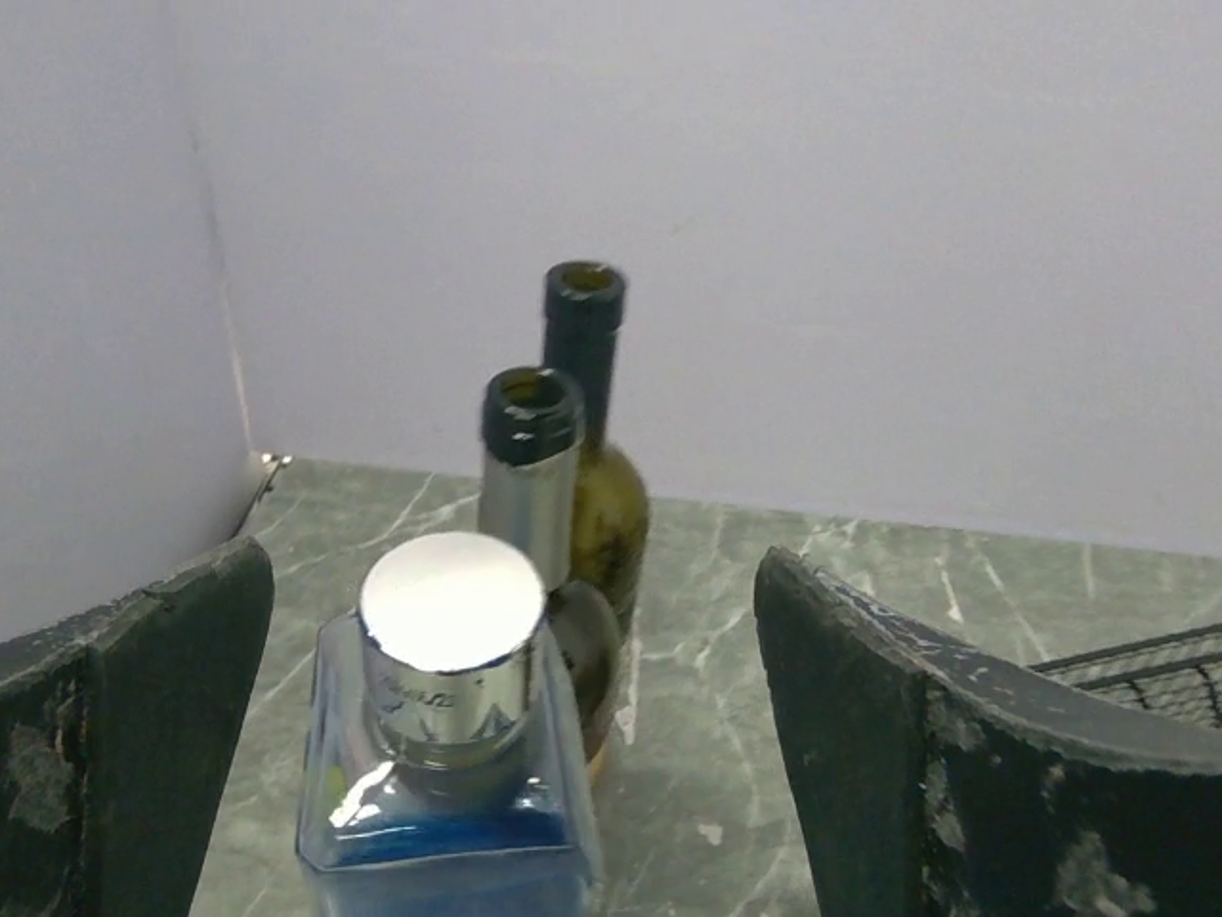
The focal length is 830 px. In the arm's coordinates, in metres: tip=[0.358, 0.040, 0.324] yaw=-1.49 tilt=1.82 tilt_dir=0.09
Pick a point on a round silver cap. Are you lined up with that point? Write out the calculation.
Round silver cap: pixel (453, 593)
Going straight down, the gripper lands at: (509, 571)
Offset right in the image ≈ -0.010 m
Offset up in the image ≈ -0.006 m
Image right, in the arm's axes = (cos(yaw), sin(yaw)) = (cos(-1.49), sin(-1.49)) = (0.081, -0.997)
Image up, in the arm's axes = (-sin(yaw), cos(yaw)) = (0.997, 0.081)
Move = offset right · image right + offset up · image up = -0.010 · (0.081, -0.997) + (-0.006) · (0.997, 0.081) = (-0.007, 0.009) m
Target = tip + move = (0.358, 0.040) + (-0.007, 0.009) = (0.351, 0.049) m
Length of the move = √((-0.007)² + 0.009²) = 0.011 m
Lined up (within 0.02 m)? 0.011 < 0.02, so yes
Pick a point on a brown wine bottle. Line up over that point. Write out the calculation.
Brown wine bottle: pixel (583, 281)
Going straight down, the gripper lands at: (509, 571)
Offset right in the image ≈ 0.020 m
Offset up in the image ≈ 0.164 m
Image right, in the arm's axes = (cos(yaw), sin(yaw)) = (cos(-1.49), sin(-1.49)) = (0.081, -0.997)
Image up, in the arm's axes = (-sin(yaw), cos(yaw)) = (0.997, 0.081)
Move = offset right · image right + offset up · image up = 0.020 · (0.081, -0.997) + 0.164 · (0.997, 0.081) = (0.165, -0.007) m
Target = tip + move = (0.358, 0.040) + (0.165, -0.007) = (0.523, 0.033) m
Length of the move = √(0.165² + (-0.007)²) = 0.165 m
Lined up before moving (within 0.02 m)? 0.165 ≥ 0.02, so no
